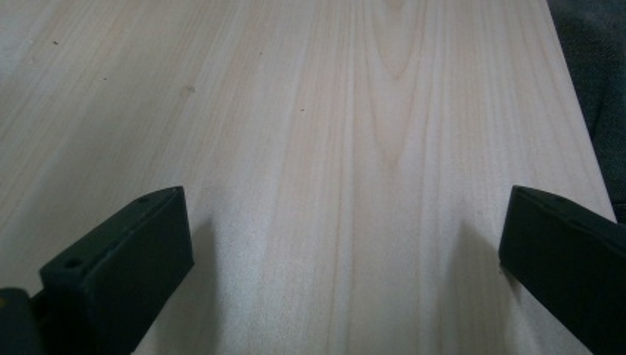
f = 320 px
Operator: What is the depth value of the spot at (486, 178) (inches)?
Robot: 4.3 in.
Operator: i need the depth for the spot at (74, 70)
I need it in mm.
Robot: 131 mm, roughly.
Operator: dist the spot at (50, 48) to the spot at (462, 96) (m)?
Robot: About 0.173 m.
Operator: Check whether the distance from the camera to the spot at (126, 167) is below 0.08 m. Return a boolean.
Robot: false
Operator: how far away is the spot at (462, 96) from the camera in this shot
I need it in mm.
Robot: Its depth is about 126 mm.
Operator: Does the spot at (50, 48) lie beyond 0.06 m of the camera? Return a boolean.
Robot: true
